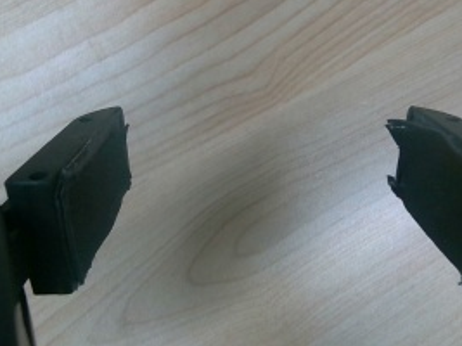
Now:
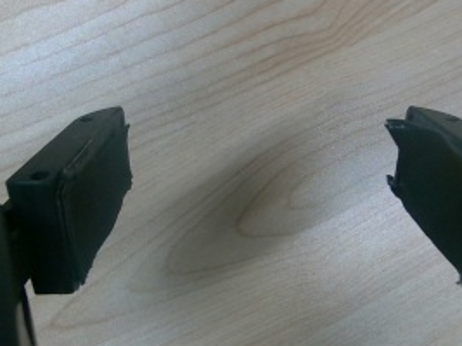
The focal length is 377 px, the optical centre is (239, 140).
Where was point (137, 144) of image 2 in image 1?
hidden
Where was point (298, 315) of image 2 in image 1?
out of view
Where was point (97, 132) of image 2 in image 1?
on the gripper
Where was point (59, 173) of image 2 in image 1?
on the gripper
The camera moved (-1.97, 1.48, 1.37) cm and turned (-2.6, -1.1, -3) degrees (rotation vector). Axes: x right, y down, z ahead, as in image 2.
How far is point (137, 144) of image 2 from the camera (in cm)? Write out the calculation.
Same point in image 1: hidden, so can't triangulate
Depth ≈ 14.4 cm
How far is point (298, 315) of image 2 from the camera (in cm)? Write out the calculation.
Same point in image 1: out of view, so can't triangulate
Depth ≈ 14.0 cm
